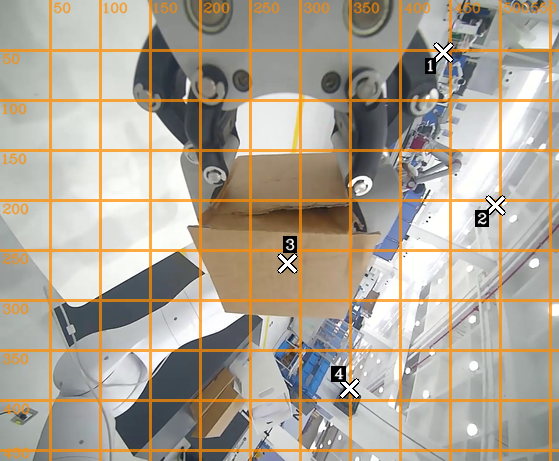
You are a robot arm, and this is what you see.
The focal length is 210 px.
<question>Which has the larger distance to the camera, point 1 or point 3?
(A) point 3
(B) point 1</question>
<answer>B</answer>
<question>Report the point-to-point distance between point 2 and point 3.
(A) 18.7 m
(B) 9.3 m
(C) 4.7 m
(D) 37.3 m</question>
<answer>B</answer>
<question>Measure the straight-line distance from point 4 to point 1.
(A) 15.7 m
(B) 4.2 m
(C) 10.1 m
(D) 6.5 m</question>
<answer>C</answer>
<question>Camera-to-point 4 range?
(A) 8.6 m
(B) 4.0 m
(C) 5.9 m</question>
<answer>C</answer>
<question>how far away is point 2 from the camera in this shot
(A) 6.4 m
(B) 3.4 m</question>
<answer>A</answer>
